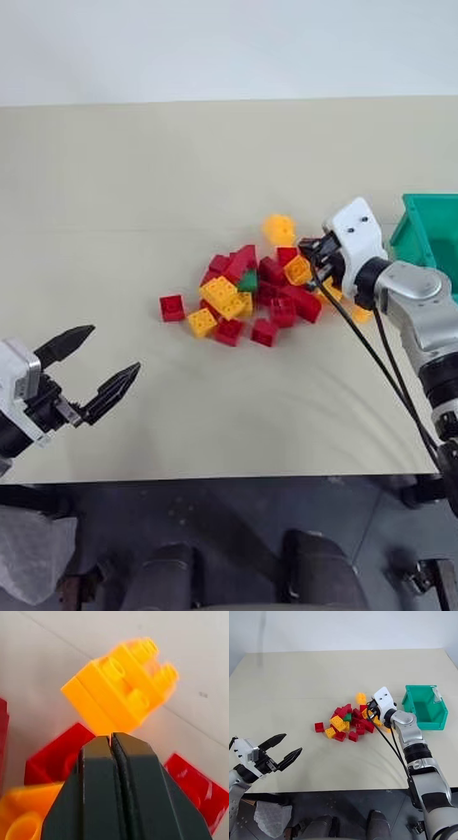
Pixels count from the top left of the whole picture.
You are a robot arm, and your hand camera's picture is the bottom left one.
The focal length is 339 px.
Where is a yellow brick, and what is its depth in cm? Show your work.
Location: (120, 687)
Edge pixels: (99, 658), (146, 716)
Span in the image = √((146 - 99)² + (716 - 658)²) = 75 px
True span ≈ 3.3 cm
Distance from the camera = focal length × true span / span in the image = 339 × 3.3 / 75 = 14.9 cm
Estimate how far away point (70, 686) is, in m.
0.150
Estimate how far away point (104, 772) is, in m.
0.070
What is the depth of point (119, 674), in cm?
14.8
